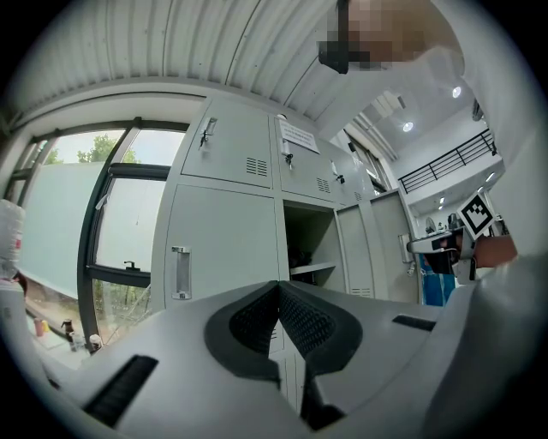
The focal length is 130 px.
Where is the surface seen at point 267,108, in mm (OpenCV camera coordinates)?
(-79, -1187, 1131)

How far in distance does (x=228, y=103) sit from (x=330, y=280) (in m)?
0.855

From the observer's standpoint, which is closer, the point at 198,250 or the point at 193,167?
the point at 198,250

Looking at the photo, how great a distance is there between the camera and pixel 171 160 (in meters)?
0.867

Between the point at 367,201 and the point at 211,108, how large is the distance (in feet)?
2.199

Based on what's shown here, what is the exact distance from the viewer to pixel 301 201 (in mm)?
423

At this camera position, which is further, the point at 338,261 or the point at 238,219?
the point at 338,261

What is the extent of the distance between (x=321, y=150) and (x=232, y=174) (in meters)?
0.508

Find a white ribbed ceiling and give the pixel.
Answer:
(213, 42)

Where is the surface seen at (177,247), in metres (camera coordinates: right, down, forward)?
(-0.200, 0.058, 0.226)

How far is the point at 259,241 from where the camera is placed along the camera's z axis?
1.028 ft

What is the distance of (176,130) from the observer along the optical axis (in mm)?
960

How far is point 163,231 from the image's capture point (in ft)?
0.724

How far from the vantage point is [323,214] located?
0.561m

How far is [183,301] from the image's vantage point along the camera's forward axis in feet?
0.655

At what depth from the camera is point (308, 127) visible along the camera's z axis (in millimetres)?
1355

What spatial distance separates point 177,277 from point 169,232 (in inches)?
3.67

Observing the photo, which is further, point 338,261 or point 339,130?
point 339,130
